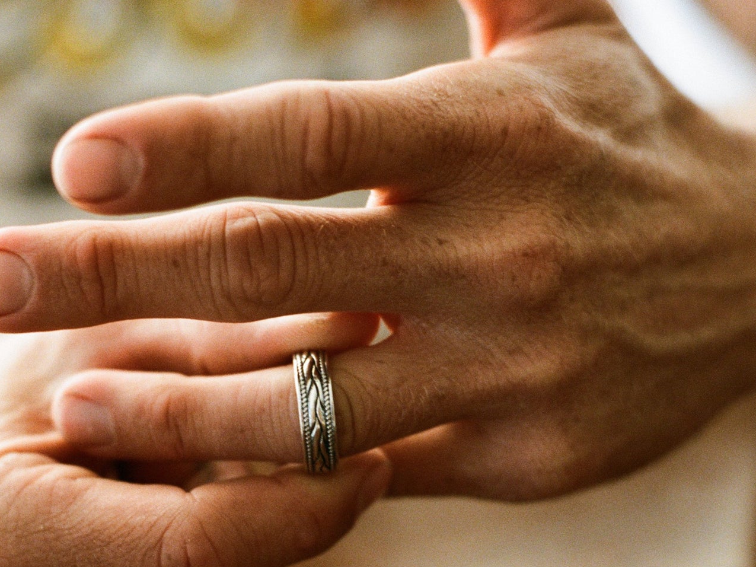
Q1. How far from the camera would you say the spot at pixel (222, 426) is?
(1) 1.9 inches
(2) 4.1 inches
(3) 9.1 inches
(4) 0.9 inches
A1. 3

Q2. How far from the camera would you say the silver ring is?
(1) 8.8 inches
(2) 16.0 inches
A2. 1

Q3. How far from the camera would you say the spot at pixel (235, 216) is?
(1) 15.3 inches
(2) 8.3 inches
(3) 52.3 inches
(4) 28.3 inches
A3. 2

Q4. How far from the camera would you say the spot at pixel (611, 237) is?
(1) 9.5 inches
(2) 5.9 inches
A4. 1

